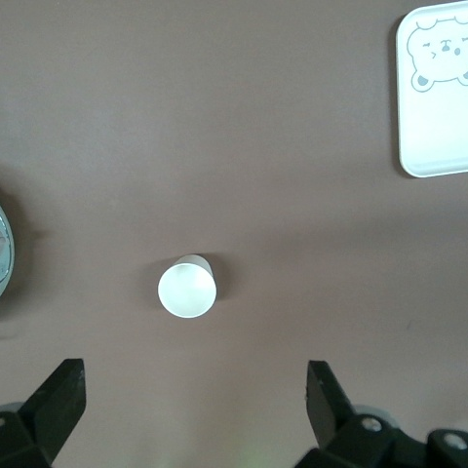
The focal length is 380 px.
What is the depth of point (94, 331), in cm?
60.7
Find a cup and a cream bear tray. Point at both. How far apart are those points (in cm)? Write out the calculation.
Cup: pixel (187, 287), depth ≈ 49.7 cm
Cream bear tray: pixel (462, 53), depth ≈ 50.6 cm
Gap across the image ≈ 48.6 cm
Depth gap = 50.6 - 49.7 = 0.9 cm
Total distance = √(gap across the image² + depth gap²) = √(48.6² + 0.9²) = 48.6 cm
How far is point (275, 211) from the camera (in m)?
0.561
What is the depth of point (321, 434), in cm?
13.0
